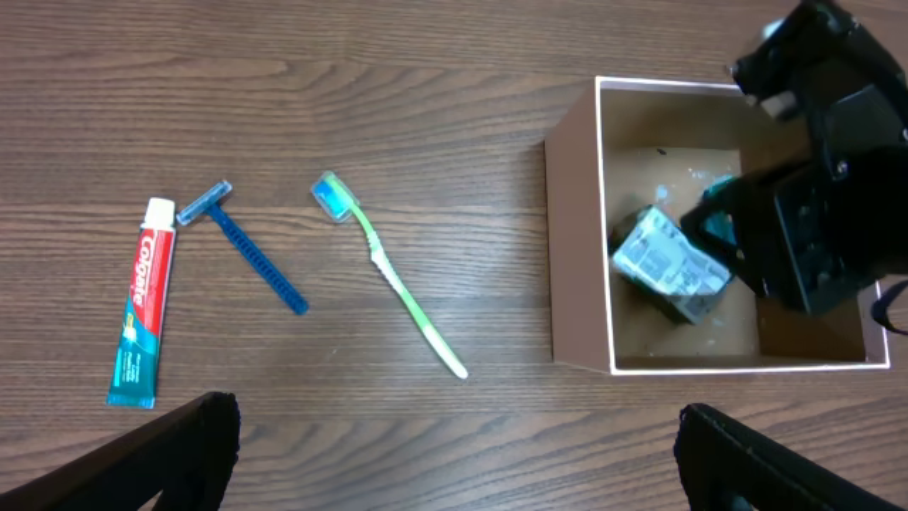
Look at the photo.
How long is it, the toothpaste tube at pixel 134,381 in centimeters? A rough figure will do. 14 cm.
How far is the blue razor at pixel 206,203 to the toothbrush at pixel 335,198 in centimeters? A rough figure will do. 9 cm.
